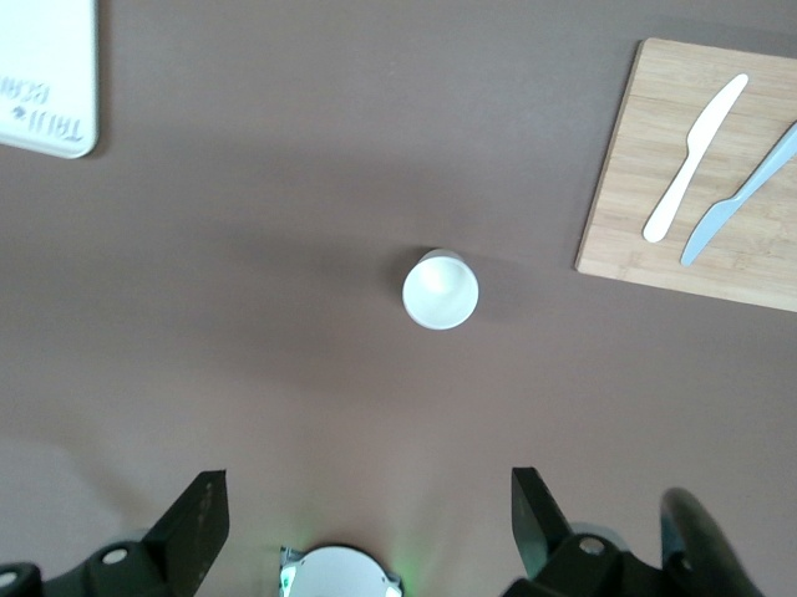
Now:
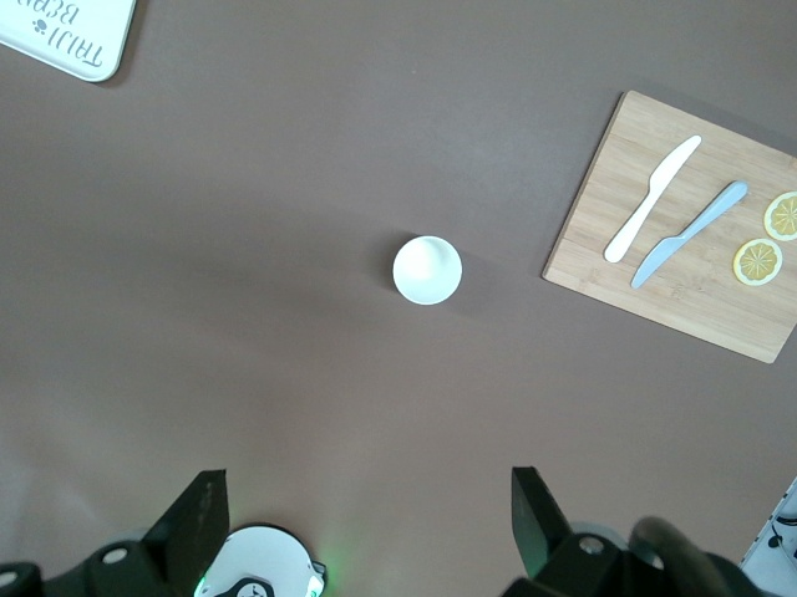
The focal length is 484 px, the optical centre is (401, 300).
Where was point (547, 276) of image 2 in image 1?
[580, 268]
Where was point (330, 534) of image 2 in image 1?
[399, 547]
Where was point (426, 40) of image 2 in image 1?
[398, 34]
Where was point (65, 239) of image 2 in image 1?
[93, 310]
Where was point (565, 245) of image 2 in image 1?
[596, 232]
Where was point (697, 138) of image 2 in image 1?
[743, 77]
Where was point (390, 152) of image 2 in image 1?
[383, 166]
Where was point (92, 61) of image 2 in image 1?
[73, 136]
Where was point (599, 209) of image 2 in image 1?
[630, 184]
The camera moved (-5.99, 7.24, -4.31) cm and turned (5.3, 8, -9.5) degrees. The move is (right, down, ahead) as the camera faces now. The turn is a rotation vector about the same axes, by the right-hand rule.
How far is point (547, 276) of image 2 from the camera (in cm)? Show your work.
Same point in image 1: (580, 268)
Lens distortion: small
Corrected for the turn = (580, 268) rotated by (-5.3, -8, 9.5) degrees = (506, 336)
Shift in y = 336 - 276 = 60 px
Pixels from centre = 336 - 300 = 36 px
Depth = (focal length · move down - pixels from centre · move ahead) / shift = (484 · 7.24 - 36 · (-4.31)) / 60 = (3504.16 - (-155.16)) / 60 = 3659.32 / 60 = 61.0 cm
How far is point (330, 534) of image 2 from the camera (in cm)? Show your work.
Same point in image 1: (399, 547)
Lens distortion: small
Corrected for the turn = (399, 547) rotated by (-5.3, -8, 9.5) degrees = (281, 601)
Shift in y = 601 - 534 = 67 px
Pixels from centre = 601 - 300 = 301 px
Depth = (focal length · move down - pixels from centre · move ahead) / shift = (484 · 7.24 - 301 · (-4.31)) / 67 = (3504.16 - (-1297.31)) / 67 = 4801.47 / 67 = 71.7 cm
